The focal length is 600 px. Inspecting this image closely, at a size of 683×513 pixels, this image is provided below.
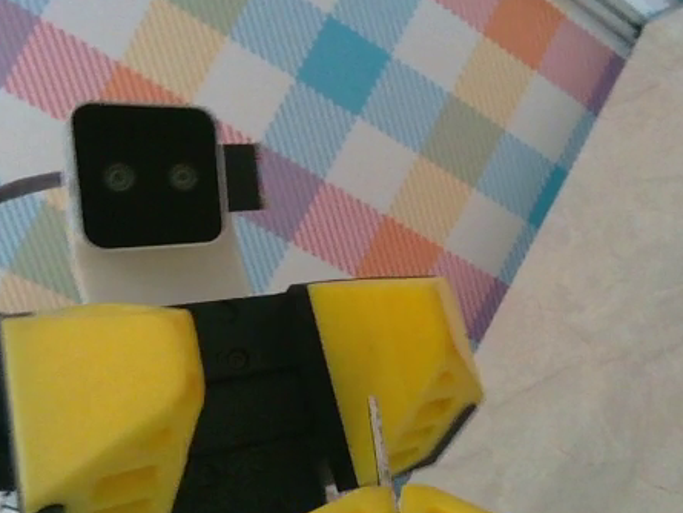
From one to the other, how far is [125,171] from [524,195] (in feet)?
2.267

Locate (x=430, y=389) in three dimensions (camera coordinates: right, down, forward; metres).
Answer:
(0.019, 0.028, 0.127)

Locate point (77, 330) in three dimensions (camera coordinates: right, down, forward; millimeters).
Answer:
(-43, 12, 100)

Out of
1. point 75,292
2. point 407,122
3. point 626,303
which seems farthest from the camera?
point 407,122

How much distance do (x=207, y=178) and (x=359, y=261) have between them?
0.575 metres

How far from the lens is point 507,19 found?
780mm

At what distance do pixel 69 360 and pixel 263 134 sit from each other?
65.4 cm

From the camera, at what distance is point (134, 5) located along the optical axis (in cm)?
70.2

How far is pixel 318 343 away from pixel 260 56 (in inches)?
24.25

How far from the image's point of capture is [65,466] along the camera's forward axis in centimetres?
9.5

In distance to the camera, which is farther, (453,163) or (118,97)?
(453,163)

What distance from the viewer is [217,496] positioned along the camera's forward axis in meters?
0.159

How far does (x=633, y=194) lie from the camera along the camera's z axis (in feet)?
1.882

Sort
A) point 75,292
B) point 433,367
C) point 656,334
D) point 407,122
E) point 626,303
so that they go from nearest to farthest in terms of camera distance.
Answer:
point 433,367 → point 656,334 → point 626,303 → point 75,292 → point 407,122

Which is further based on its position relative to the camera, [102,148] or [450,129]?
[450,129]

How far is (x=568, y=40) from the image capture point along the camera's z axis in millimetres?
797

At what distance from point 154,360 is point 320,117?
0.673m

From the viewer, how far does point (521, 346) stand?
62.4cm

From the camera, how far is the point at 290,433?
0.573ft

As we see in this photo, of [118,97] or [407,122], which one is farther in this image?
[407,122]

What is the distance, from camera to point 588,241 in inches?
23.84

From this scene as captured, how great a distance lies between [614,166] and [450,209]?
214 mm

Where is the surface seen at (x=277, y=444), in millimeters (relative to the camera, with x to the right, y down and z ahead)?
(-18, 54, 171)
